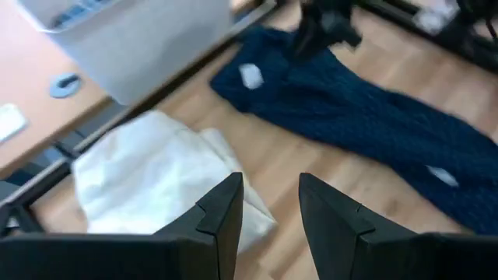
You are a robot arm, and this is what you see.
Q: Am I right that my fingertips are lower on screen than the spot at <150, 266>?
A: No.
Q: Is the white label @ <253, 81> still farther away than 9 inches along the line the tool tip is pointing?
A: Yes.
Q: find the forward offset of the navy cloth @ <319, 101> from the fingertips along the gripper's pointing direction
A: 16.1 inches.
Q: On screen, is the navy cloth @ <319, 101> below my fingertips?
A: No.
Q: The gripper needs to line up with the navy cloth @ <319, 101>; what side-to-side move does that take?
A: 5.0 inches right.
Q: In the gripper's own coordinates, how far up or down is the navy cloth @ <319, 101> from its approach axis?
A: 1.6 inches down.
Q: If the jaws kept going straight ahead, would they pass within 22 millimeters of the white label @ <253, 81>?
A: Yes.
